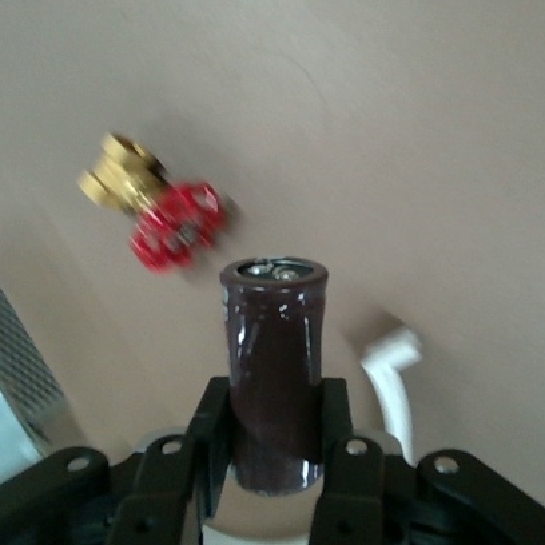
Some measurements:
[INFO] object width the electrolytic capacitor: 25 mm
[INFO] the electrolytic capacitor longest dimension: 66 mm
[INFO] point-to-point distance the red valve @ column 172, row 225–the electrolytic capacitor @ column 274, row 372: 127 mm
